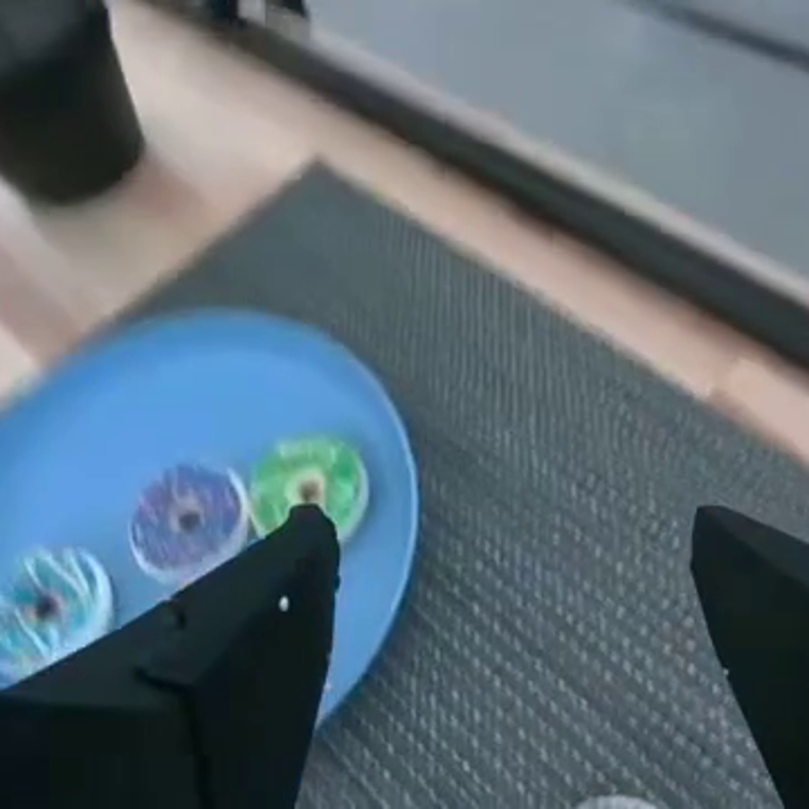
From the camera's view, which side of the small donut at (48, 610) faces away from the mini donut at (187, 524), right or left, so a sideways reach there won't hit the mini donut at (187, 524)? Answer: left
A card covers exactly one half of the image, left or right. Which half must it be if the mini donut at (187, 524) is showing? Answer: right
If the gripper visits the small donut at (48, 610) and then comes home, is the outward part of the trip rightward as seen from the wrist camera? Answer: no
